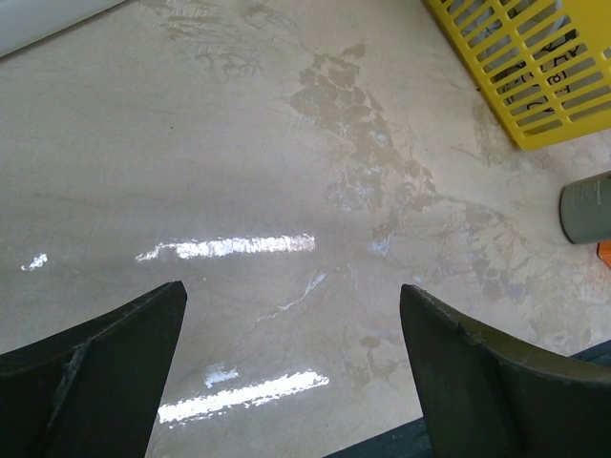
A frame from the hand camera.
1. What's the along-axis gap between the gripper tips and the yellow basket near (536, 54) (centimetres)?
About 29.5 centimetres
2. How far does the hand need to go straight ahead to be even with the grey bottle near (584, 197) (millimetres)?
About 231 millimetres
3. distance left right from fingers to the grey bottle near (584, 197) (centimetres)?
32.6 centimetres to the right
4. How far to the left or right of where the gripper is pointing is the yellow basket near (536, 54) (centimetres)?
23.5 centimetres to the right
